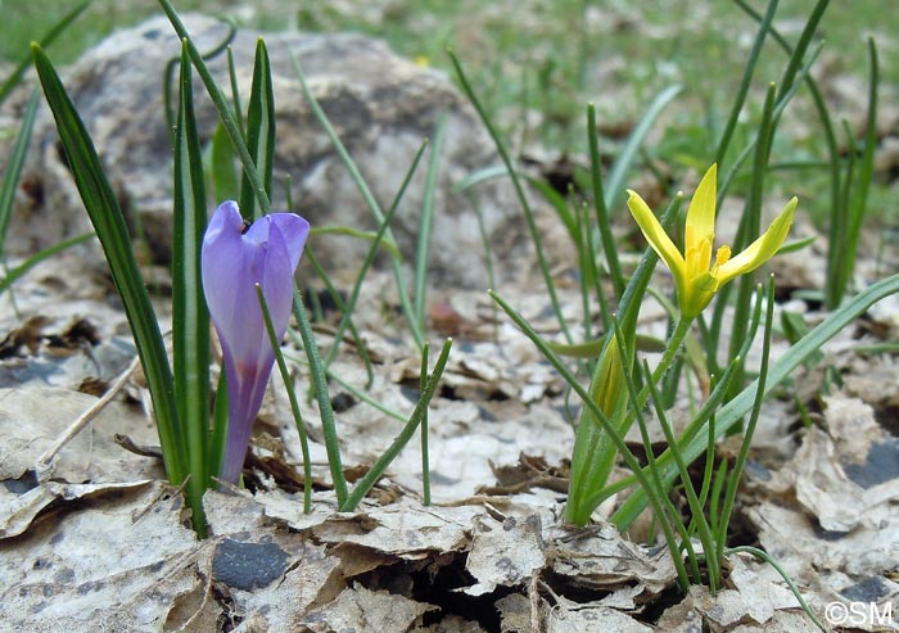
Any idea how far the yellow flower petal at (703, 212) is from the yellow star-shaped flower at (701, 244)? 0.8 cm
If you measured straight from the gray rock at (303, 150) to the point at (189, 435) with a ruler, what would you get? 27.3 cm
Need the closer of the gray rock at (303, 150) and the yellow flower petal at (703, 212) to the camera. The yellow flower petal
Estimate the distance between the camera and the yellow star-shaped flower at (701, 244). 29.0 cm
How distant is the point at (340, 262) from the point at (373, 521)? 26.4 cm
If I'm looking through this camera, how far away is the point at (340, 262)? 57.7 cm
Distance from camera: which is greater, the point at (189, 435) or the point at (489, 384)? The point at (489, 384)
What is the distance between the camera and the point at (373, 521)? 32.4 cm
